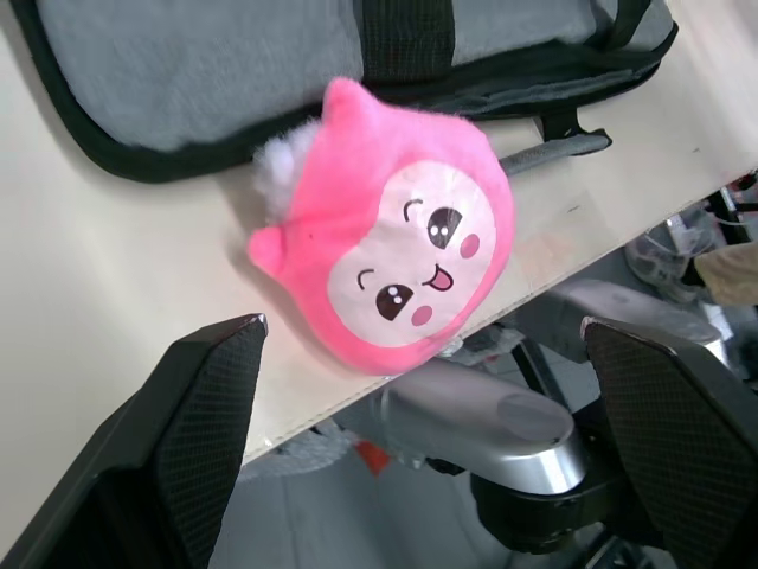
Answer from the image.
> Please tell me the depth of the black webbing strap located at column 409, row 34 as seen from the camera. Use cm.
17.7 centimeters.
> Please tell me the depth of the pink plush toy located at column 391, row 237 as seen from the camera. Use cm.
14.6 centimeters.
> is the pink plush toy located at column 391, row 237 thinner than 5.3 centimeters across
No.
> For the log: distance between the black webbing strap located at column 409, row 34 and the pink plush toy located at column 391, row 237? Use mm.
86 millimeters.
